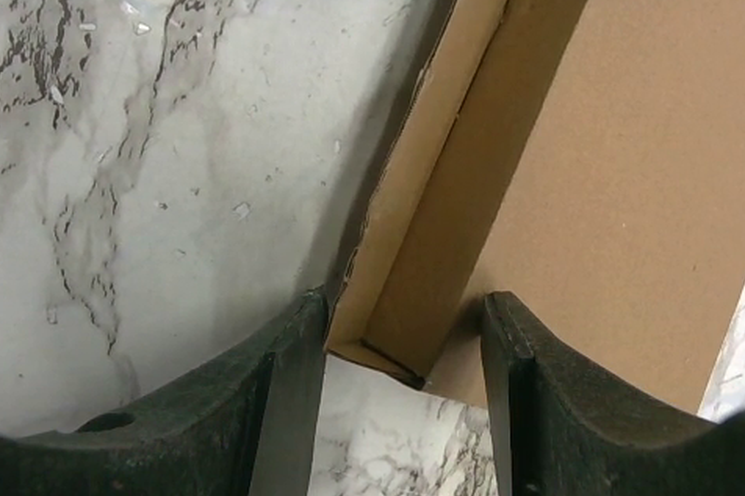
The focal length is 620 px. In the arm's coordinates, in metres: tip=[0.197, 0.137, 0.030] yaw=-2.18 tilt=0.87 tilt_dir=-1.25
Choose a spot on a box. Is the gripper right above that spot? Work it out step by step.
Box: at (601, 176)
Going straight down, the gripper lands at: (390, 295)
Gap right in the picture ≈ 0.057 m
Gap up in the picture ≈ 0.027 m
Picture right, in the arm's axes = (cos(yaw), sin(yaw)) = (cos(-2.18), sin(-2.18)) = (-0.572, -0.820)
Picture up, in the arm's axes = (-sin(yaw), cos(yaw)) = (0.820, -0.572)
Move = gap right · picture right + gap up · picture up = 0.057 · (-0.572, -0.820) + 0.027 · (0.820, -0.572) = (-0.010, -0.062) m
Target = tip + move = (0.197, 0.137) + (-0.010, -0.062) = (0.187, 0.075) m
Length of the move = √((-0.010)² + (-0.062)²) = 0.063 m
Lined up (within 0.02 m)? 0.063 ≥ 0.02, so no
